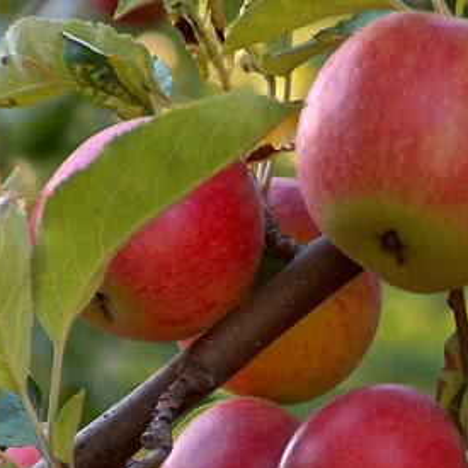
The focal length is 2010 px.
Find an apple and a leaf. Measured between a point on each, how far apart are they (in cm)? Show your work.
Apple: pixel (433, 148), depth ~ 53.6 cm
Leaf: pixel (136, 193), depth ~ 53.1 cm
Gap across the image ~ 7.9 cm
Depth gap = 53.6 - 53.1 = 0.5 cm
Straight-line distance = sqrt(gap across the image**2 + depth gap**2) = sqrt(7.9**2 + 0.5**2) = 7.9 cm
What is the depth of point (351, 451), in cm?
60.0
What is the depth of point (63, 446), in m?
0.583
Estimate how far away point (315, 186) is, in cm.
56.3
